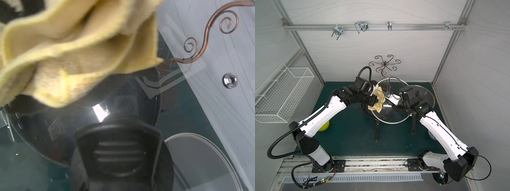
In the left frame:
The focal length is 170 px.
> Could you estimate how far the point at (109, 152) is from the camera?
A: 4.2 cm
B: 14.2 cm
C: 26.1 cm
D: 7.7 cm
D
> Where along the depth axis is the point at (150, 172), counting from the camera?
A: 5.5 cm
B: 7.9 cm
B
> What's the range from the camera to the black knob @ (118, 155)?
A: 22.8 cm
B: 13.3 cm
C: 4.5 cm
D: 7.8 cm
D
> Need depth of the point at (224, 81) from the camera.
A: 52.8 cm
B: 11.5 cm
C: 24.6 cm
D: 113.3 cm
A
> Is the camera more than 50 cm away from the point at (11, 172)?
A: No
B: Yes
A
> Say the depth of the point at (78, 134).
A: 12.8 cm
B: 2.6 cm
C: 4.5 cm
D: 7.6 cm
D
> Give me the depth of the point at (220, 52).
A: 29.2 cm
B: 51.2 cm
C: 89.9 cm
B
